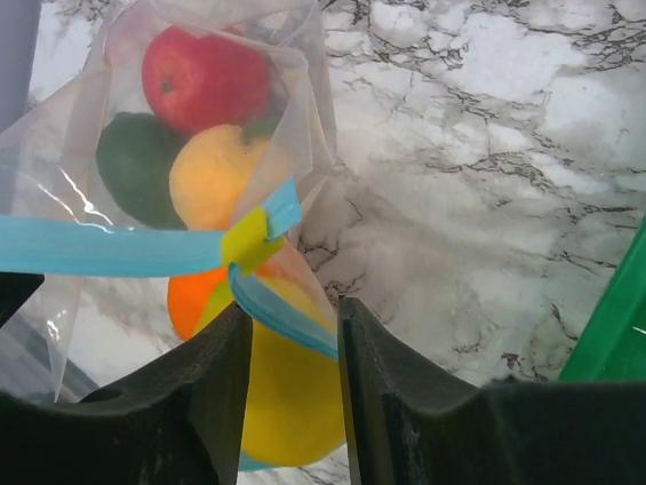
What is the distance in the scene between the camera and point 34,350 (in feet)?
1.583

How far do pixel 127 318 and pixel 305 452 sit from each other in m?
0.293

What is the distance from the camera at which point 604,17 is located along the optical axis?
0.219m

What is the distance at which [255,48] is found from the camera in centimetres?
28.6

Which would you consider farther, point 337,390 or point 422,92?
point 422,92

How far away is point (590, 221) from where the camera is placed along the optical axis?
225mm

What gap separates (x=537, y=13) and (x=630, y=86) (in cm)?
5.9

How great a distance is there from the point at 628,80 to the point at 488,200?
8.4cm

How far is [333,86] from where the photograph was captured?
0.952 ft

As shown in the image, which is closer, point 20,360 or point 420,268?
point 420,268

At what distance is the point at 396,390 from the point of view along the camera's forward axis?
2.86 inches

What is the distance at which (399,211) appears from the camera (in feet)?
0.896

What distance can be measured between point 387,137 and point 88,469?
25.2cm

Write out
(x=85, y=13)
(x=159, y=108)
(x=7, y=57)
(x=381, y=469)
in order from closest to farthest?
(x=381, y=469) → (x=159, y=108) → (x=85, y=13) → (x=7, y=57)

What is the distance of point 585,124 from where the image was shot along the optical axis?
0.735 ft

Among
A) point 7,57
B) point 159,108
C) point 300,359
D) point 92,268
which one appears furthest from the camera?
point 7,57

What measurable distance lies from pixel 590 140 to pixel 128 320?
37.8 cm

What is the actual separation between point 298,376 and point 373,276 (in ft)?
0.439

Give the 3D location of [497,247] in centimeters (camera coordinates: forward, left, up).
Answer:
(24.7, -9.6, -0.3)

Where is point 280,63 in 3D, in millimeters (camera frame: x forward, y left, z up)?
(292, 28, 116)

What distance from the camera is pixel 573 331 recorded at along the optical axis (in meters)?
0.231

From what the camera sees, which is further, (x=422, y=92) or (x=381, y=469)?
(x=422, y=92)

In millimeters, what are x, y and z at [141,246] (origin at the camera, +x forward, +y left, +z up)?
(108, 44, -1)
